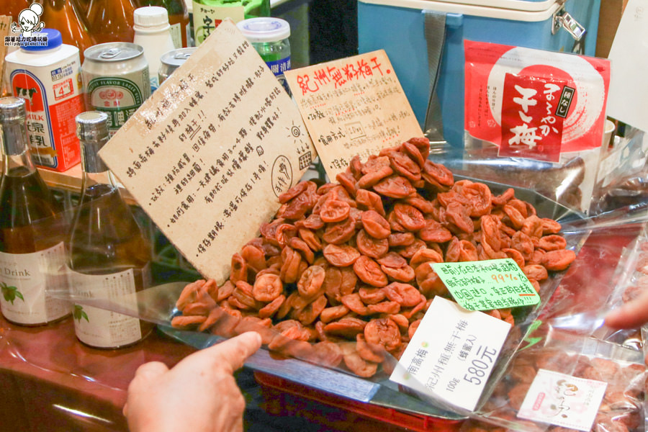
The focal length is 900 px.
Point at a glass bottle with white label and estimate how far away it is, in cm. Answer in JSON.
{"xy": [106, 249], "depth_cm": 101.3}
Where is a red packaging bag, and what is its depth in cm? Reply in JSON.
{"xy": [536, 111], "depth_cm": 114.1}
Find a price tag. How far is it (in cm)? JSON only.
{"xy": [212, 152], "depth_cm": 102.5}
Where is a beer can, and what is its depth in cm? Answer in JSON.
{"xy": [116, 81], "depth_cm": 107.1}
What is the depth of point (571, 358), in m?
0.908
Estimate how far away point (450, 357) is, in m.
0.899
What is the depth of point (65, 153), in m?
1.125
